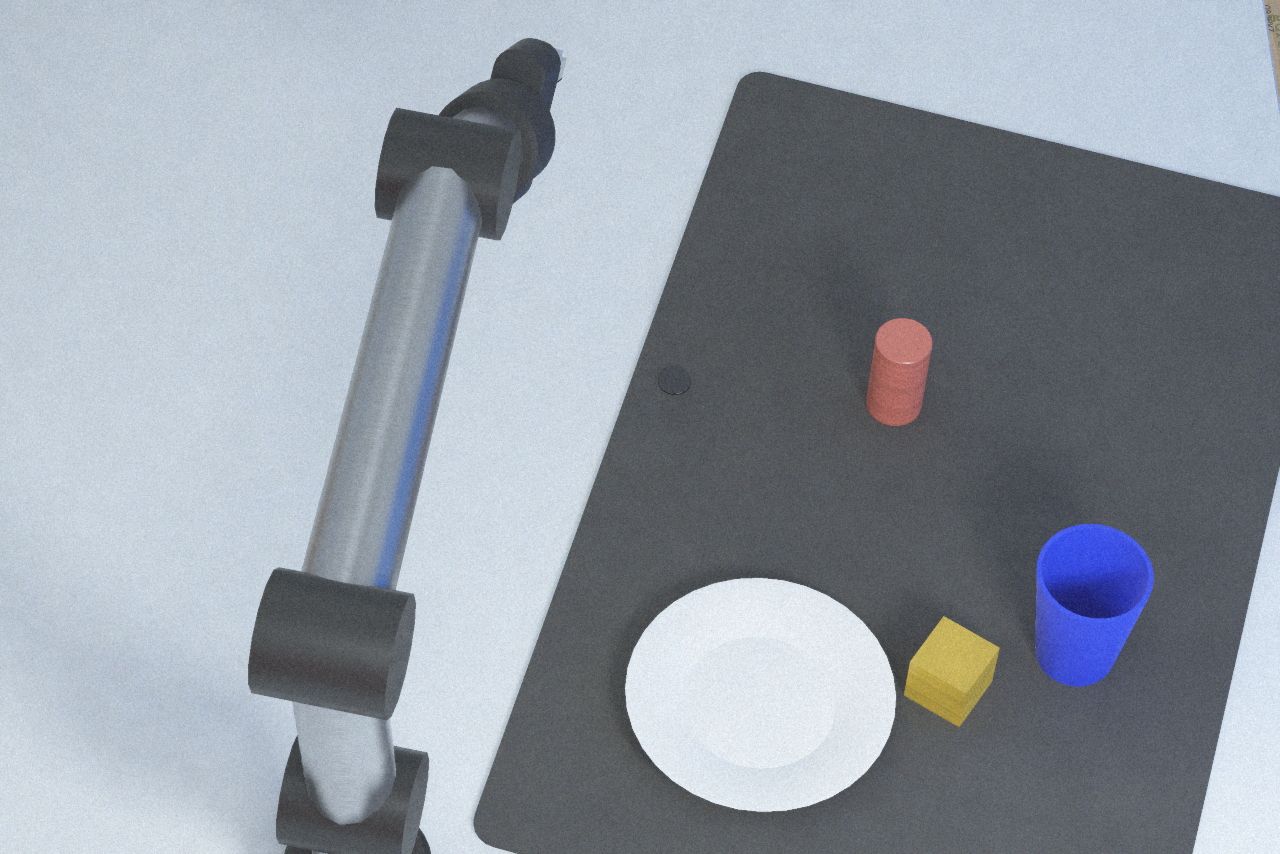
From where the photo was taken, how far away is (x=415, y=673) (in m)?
2.303

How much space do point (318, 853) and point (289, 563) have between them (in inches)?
10.51

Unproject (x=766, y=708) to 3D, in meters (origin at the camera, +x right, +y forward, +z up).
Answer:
(0.081, 2.289, -0.180)

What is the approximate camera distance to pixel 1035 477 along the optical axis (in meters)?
2.404

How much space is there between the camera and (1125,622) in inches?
88.10

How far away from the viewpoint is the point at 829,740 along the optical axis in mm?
2275

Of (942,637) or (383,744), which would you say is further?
(942,637)

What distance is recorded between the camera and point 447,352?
2.080 m

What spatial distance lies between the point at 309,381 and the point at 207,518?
129mm

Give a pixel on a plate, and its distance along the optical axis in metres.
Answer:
(760, 694), 2.295 metres

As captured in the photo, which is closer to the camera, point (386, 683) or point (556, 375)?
point (386, 683)

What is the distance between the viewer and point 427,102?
257.7cm

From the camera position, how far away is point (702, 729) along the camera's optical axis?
7.476 ft

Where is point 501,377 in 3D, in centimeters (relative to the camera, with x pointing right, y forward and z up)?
(-9.4, 244.0, 3.4)

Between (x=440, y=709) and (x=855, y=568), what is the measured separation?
292 mm

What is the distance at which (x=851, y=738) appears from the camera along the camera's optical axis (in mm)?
2271

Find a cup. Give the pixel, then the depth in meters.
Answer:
[1088,601], 2.321 meters

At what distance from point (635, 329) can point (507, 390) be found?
0.336 ft

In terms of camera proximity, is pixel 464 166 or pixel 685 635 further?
pixel 685 635
